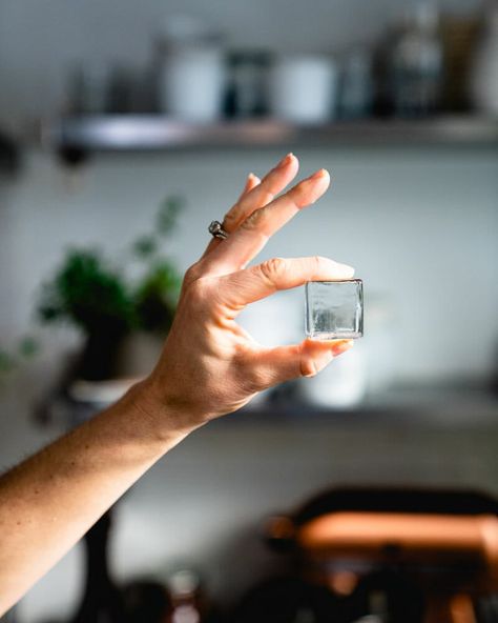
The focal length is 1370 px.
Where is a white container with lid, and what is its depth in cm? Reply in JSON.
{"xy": [192, 72], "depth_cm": 191.3}
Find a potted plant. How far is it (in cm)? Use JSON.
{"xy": [117, 301], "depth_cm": 193.5}
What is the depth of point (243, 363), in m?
1.097
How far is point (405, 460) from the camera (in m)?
2.127
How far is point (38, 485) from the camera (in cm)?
120.4
